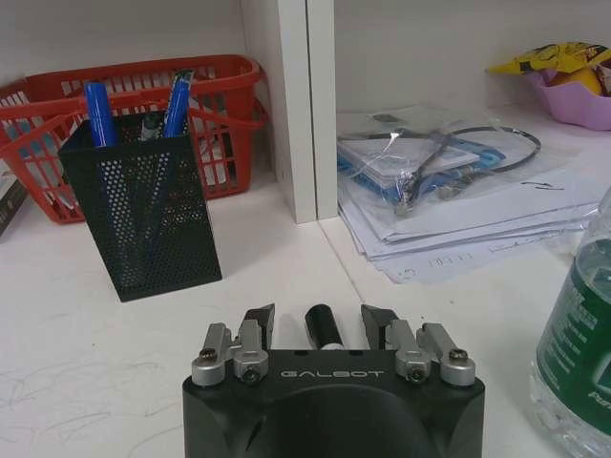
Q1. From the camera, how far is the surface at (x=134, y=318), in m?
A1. 0.247

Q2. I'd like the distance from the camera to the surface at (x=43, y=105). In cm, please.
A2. 28.1

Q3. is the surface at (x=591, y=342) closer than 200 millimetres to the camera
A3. Yes

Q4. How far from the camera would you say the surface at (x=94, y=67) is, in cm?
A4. 43.3

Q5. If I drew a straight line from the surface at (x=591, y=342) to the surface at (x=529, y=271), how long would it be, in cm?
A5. 14.1

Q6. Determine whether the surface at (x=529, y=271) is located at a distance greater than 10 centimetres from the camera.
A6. Yes

